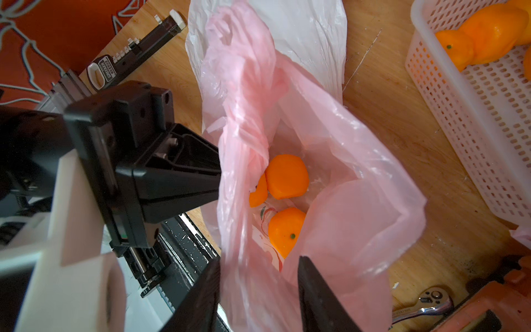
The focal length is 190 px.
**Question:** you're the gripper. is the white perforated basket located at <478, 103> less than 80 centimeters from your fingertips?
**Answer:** Yep.

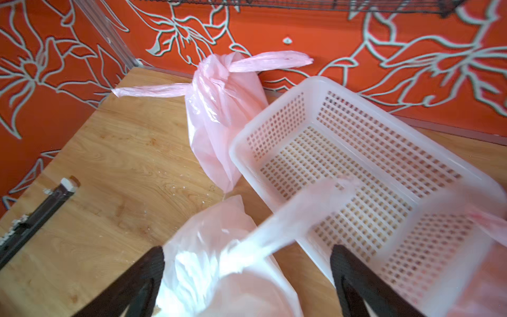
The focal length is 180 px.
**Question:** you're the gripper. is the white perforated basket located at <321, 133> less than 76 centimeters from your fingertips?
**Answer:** Yep.

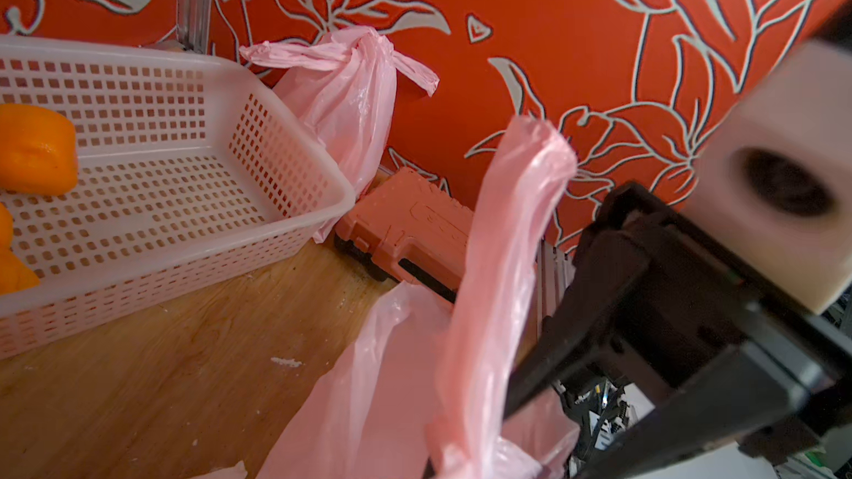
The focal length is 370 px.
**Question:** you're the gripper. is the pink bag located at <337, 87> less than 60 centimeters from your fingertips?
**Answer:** Yep.

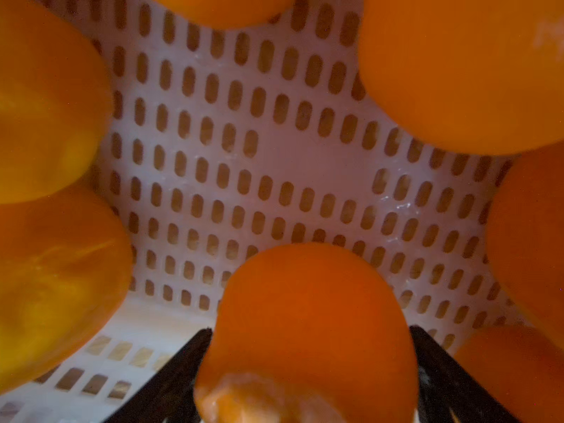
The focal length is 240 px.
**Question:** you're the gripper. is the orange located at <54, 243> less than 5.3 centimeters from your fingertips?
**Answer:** Nope.

